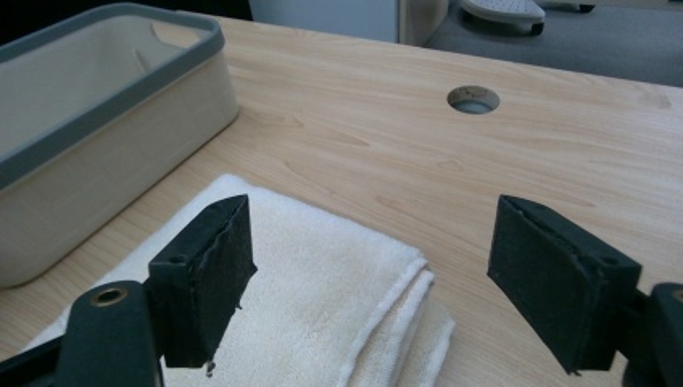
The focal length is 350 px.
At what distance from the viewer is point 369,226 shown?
0.251 meters

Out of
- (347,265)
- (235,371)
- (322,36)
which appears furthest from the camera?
(322,36)

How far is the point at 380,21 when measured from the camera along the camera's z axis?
55.22 inches

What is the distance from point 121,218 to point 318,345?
0.216 metres

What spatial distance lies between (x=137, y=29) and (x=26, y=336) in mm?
317

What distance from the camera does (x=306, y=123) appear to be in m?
0.344

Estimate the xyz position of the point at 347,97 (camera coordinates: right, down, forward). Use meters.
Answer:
(0.007, -0.100, 0.367)

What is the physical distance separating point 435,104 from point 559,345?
300 mm

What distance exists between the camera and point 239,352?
0.516 ft

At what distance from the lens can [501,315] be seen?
0.199 m

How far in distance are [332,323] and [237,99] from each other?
301mm

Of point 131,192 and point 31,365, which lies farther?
point 131,192

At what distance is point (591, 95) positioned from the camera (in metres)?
0.327

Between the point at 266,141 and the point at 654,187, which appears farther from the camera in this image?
the point at 266,141

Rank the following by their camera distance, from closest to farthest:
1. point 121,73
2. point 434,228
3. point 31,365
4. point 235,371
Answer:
point 31,365
point 235,371
point 434,228
point 121,73

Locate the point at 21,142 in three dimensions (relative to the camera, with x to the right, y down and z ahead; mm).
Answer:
(-323, -51, 352)

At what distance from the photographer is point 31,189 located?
0.726ft

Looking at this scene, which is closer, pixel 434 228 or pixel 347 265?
pixel 347 265

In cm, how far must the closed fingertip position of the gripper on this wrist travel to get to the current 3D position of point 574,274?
5.9

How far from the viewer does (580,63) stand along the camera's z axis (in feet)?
4.590

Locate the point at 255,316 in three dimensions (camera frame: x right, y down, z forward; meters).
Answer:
(-0.041, 0.059, 0.167)

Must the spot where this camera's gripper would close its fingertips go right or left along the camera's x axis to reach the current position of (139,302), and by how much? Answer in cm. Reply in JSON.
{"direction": "left", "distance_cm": 4.3}

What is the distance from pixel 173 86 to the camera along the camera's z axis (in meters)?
0.278

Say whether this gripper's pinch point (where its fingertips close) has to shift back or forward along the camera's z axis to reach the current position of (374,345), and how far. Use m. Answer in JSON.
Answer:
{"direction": "forward", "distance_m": 0.039}

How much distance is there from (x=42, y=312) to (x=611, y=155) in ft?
1.404

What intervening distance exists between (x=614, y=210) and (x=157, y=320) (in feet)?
0.929

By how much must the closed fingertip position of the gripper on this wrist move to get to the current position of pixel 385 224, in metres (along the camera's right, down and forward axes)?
(0.023, 0.016, 0.139)
